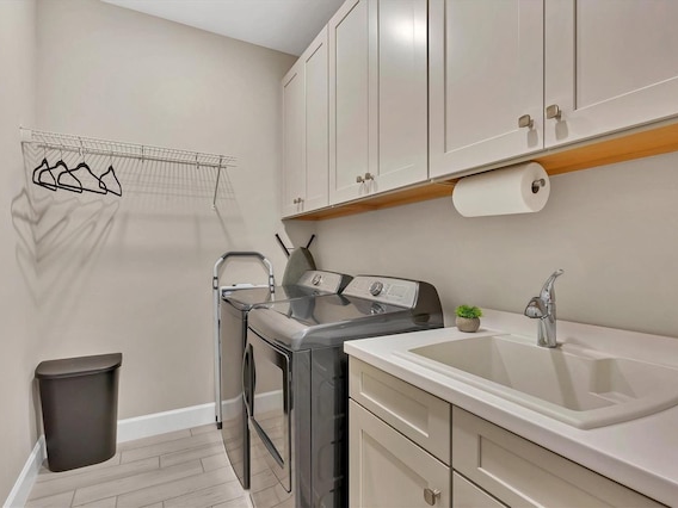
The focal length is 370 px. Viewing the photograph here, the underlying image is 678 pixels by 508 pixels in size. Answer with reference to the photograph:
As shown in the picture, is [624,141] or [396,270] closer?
[624,141]

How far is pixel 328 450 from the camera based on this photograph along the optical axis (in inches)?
52.0

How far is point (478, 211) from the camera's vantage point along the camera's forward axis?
1.27m

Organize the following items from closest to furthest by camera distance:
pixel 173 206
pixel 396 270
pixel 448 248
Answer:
pixel 448 248
pixel 396 270
pixel 173 206

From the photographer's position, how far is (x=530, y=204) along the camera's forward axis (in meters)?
1.12

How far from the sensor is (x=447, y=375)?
2.97 feet

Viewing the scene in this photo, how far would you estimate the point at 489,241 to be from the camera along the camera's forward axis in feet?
4.86

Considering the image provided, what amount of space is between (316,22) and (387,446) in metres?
2.61

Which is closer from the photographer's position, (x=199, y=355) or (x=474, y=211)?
(x=474, y=211)

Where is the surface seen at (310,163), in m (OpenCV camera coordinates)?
(-0.17, -0.57, 2.31)

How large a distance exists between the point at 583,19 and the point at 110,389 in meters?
2.70

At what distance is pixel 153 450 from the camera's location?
2.30 m

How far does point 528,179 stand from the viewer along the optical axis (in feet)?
3.60

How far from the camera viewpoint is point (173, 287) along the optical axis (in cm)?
257

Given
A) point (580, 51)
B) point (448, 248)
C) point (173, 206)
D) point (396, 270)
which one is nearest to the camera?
point (580, 51)

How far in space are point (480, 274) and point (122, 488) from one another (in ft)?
6.88

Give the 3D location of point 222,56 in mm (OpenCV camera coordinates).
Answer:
(-856, -1459, 2723)

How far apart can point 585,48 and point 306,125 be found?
1743 mm

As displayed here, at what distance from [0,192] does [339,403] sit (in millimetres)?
1757

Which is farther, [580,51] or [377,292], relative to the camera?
[377,292]

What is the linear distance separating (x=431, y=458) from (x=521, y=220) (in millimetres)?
905

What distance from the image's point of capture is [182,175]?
8.56ft

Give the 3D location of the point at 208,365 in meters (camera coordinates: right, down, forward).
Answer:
(-0.94, 0.81, 2.67)
